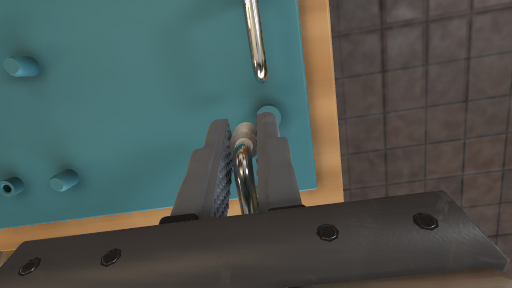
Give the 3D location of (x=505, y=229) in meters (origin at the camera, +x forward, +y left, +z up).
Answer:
(1.132, -1.069, -0.366)

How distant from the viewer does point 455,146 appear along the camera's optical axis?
1043 mm

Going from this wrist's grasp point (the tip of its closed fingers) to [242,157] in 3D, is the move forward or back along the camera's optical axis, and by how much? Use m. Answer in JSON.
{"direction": "back", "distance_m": 0.034}

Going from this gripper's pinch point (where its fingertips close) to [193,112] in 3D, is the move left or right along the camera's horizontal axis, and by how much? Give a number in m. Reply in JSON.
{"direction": "left", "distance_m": 0.047}

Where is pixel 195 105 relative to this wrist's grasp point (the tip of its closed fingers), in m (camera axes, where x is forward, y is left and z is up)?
(0.071, 0.045, 0.025)

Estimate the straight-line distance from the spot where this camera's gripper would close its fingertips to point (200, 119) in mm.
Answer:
86

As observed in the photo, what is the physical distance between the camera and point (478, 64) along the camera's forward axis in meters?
0.96

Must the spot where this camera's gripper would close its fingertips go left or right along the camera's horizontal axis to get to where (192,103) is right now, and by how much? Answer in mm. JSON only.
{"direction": "left", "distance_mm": 47}

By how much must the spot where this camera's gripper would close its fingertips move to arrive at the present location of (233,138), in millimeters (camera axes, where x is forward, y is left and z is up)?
(-16, 5, -5)

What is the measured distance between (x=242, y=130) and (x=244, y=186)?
3.3 cm

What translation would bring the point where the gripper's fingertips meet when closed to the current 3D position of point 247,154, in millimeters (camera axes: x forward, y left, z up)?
(-32, -2, -12)

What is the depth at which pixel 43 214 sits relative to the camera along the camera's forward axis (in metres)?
0.26

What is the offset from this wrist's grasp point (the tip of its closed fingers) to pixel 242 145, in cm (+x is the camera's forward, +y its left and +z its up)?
(-2.8, 0.0, -0.8)

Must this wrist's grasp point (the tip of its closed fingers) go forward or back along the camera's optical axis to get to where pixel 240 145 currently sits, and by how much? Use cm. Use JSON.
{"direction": "back", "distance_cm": 2.8}

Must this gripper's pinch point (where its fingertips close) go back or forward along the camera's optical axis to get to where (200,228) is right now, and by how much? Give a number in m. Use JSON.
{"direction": "back", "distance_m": 0.087}

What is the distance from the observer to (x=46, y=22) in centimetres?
21.0

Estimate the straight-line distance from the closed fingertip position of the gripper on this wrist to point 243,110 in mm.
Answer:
74

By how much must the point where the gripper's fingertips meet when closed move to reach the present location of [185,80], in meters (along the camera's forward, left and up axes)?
(0.066, 0.052, 0.045)
